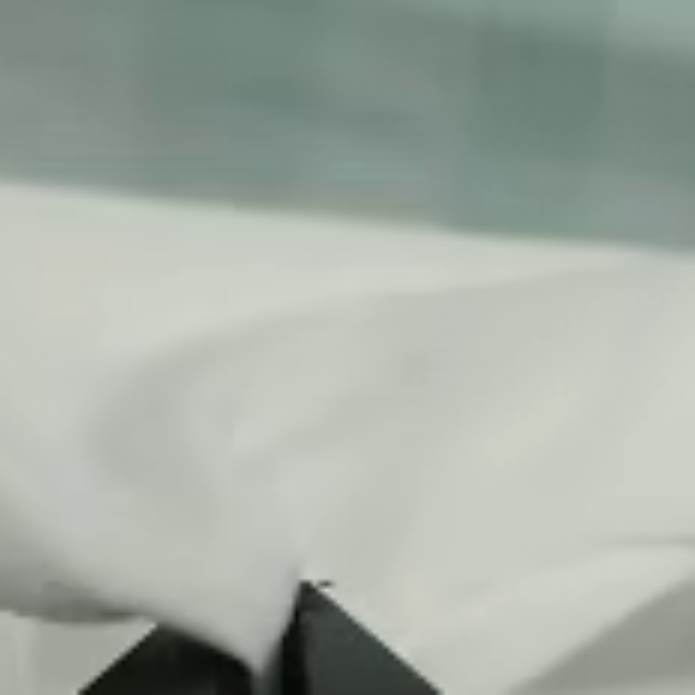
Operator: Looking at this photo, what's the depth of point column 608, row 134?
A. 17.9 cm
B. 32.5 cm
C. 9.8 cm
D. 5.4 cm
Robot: B.
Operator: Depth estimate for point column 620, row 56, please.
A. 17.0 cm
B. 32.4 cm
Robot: B.
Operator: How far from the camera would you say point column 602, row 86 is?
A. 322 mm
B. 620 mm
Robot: A.
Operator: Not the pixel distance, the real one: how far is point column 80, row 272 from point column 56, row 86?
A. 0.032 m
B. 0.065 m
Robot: A.
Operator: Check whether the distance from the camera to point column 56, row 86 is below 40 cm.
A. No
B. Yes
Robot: B.
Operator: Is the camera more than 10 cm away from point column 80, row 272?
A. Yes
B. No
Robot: A.
